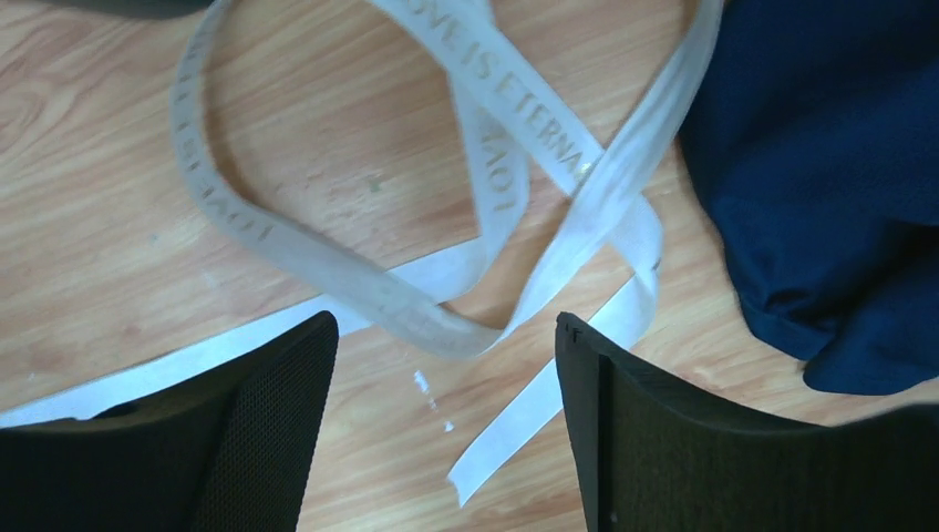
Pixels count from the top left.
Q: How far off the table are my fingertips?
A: The drop is 72mm.
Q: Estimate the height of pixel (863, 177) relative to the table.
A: It's 49mm up.
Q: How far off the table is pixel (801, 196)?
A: Its height is 34mm.
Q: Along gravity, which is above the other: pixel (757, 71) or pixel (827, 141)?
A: It's pixel (827, 141).
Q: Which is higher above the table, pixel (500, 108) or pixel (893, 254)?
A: It's pixel (893, 254).
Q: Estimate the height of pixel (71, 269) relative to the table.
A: It's 0mm up.
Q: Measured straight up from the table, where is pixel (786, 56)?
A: Its height is 29mm.
